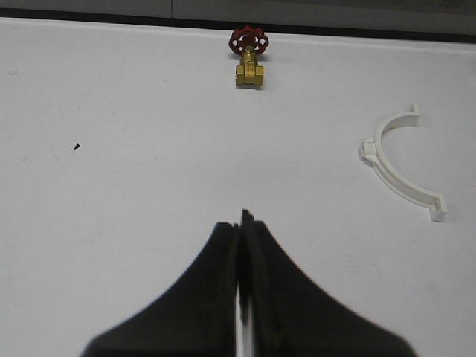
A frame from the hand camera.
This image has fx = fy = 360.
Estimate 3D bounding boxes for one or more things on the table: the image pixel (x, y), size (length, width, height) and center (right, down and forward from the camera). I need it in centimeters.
- white curved plastic part: [371, 150], [13.9, 7.3, 1.8], [17.0, -2.2, 39.8] cm

